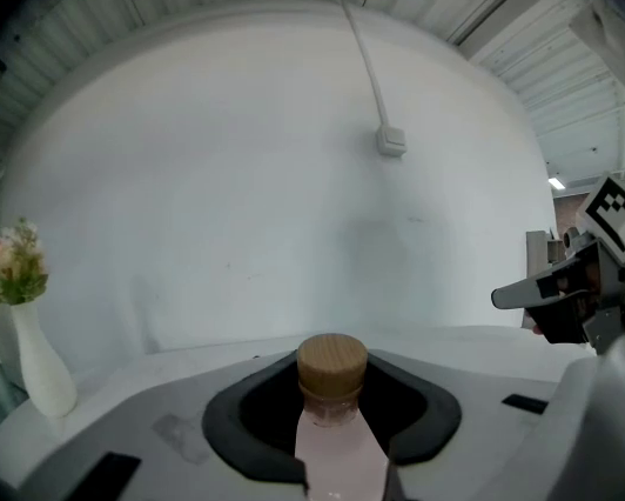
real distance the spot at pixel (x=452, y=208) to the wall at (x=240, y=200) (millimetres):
717
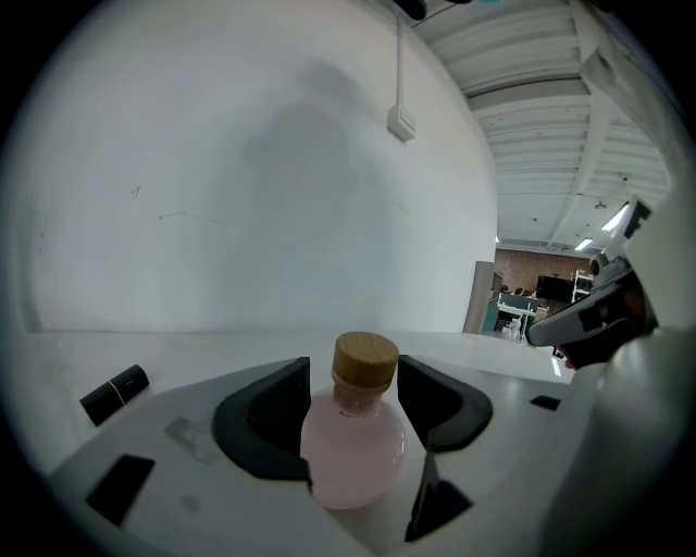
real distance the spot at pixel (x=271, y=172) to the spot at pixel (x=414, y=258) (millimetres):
449
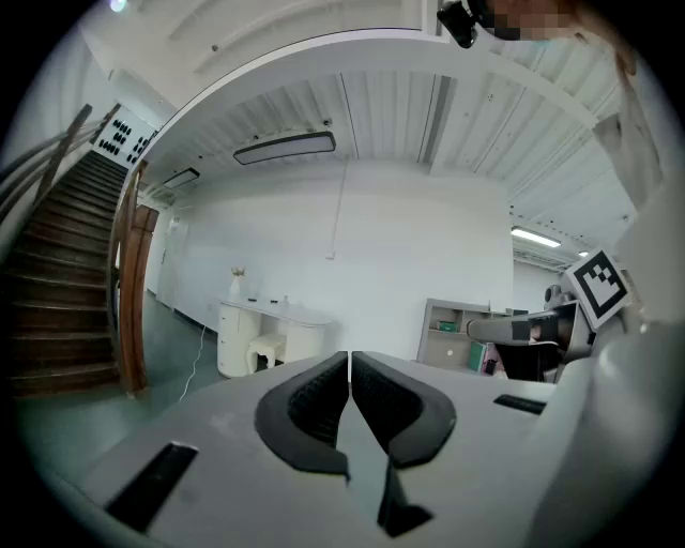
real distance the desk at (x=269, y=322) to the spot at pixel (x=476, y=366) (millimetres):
2063
